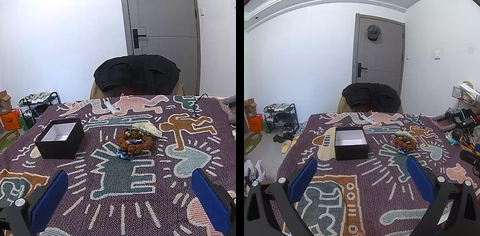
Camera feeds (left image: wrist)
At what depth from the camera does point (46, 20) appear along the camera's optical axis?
1.553m

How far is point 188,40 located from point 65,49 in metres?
1.532

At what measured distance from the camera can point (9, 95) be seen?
216.2cm

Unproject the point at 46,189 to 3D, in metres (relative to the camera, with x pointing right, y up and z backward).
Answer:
(-0.046, -0.044, -0.081)

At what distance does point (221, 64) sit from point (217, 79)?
178mm

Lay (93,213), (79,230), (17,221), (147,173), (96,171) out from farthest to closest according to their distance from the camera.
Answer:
(96,171) > (147,173) > (93,213) > (79,230) > (17,221)

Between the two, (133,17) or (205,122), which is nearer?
(205,122)

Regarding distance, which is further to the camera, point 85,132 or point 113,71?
point 113,71

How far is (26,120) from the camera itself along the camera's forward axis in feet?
6.948

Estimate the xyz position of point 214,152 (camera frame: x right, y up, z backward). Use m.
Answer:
(0.240, -0.083, -0.317)

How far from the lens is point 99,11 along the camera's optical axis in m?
1.478

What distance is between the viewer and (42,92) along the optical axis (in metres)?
1.981

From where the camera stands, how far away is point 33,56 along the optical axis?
5.942 ft

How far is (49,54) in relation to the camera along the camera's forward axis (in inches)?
70.53

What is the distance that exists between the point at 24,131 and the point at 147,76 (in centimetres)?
227.1

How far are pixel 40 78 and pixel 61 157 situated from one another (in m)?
1.982

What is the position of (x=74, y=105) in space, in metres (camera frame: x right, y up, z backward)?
(-0.196, 0.059, -0.679)

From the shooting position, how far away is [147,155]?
356 mm

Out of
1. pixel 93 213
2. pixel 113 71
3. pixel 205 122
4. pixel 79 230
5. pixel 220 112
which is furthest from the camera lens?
pixel 113 71

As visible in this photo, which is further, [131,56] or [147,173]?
[131,56]

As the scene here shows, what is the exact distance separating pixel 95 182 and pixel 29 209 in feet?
0.843

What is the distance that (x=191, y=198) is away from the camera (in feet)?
0.748

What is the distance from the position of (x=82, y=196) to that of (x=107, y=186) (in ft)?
0.186
